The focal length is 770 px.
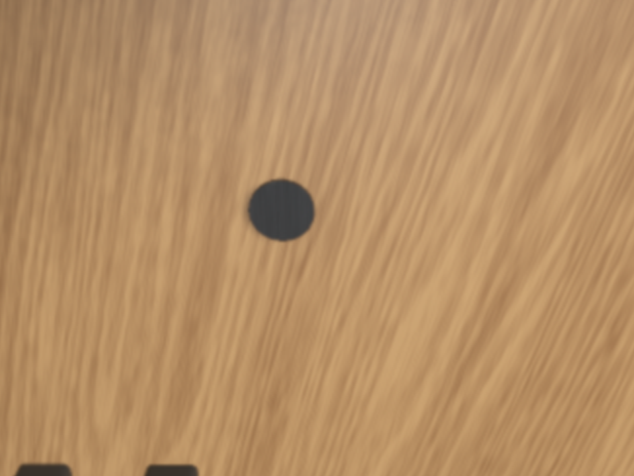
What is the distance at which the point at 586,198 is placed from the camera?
0.215 m

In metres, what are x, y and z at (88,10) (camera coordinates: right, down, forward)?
(-0.058, -0.058, 0.200)

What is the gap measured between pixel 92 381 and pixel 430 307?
0.112 m

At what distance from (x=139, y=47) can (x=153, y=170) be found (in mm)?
35

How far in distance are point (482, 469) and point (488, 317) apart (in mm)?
62

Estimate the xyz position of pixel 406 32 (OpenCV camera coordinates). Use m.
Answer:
(0.023, -0.053, 0.197)

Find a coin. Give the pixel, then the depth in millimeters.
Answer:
[281,209], 220 millimeters

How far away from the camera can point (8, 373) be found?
0.829ft

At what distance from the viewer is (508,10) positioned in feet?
0.635

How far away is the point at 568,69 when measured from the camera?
0.199 metres

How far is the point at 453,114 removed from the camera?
0.206m

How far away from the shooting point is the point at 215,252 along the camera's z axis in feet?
0.752

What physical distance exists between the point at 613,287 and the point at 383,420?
0.281ft

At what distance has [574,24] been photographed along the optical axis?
0.194 m

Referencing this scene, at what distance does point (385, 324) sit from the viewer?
0.780ft
